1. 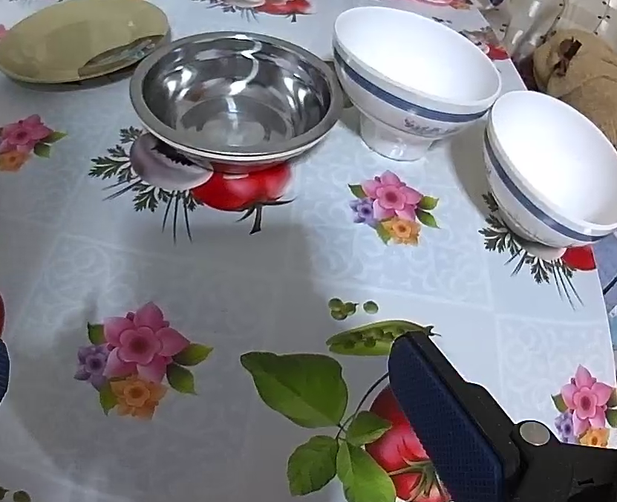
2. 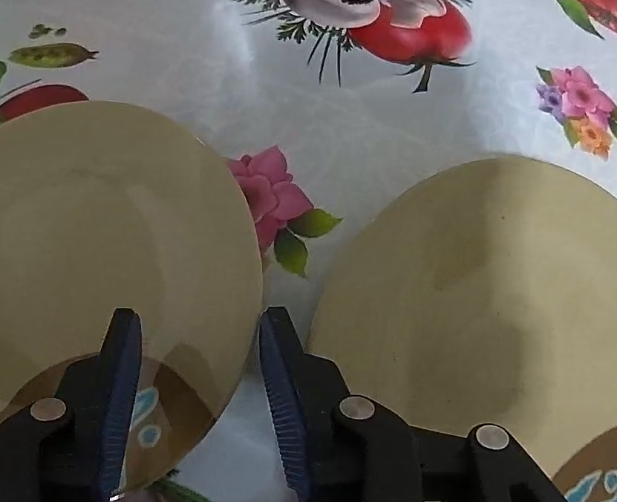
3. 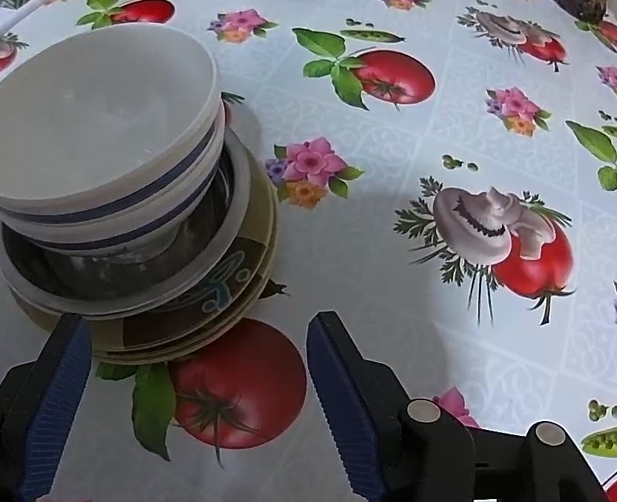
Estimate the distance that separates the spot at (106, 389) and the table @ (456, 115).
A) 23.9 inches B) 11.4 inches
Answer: B)
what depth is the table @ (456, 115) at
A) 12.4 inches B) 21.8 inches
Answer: A)
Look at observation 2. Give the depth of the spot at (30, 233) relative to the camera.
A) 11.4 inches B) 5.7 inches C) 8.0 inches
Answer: B)
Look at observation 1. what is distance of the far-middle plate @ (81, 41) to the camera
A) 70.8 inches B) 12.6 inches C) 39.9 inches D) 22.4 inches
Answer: B)
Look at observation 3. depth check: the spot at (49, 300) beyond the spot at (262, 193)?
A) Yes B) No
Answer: B)
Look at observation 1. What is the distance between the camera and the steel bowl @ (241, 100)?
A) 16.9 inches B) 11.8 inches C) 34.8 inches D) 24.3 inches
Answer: B)
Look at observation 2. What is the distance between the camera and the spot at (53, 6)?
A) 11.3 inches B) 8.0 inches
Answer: B)
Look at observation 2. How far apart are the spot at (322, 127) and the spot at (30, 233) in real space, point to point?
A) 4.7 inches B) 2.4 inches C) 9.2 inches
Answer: A)
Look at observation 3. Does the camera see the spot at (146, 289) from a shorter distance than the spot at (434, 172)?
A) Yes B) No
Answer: A)
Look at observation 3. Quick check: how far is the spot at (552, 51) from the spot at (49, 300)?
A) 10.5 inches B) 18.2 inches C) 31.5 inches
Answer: B)
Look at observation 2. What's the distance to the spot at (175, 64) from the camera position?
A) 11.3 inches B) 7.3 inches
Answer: B)
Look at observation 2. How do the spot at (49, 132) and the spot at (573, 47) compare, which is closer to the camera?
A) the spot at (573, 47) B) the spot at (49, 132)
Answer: B)
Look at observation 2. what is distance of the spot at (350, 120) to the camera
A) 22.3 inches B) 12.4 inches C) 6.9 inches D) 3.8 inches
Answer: C)
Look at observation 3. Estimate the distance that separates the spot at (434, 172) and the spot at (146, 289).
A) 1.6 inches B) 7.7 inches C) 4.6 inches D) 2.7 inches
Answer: B)
